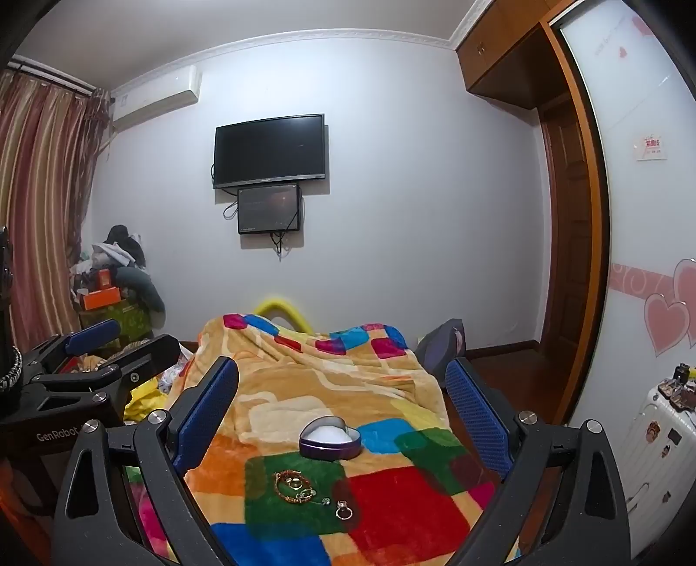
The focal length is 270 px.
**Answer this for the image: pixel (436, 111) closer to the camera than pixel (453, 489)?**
no

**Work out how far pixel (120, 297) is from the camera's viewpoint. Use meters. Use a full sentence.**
The estimated depth of pixel (120, 297) from the camera is 1.34 m.

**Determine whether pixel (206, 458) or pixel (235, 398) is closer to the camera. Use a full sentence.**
The nearer to the camera, of pixel (206, 458) and pixel (235, 398), is pixel (206, 458).

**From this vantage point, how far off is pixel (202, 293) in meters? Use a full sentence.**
In camera coordinates, pixel (202, 293) has a depth of 1.69 m.

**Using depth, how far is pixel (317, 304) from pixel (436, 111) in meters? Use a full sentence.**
The actual distance between pixel (317, 304) and pixel (436, 111) is close to 1.57 m.

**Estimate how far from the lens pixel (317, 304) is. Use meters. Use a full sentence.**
Pixel (317, 304) lies at roughly 1.72 m from the camera.

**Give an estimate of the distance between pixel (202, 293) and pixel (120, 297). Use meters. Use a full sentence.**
Measured in 3D, the distance from pixel (202, 293) to pixel (120, 297) is 0.61 m.

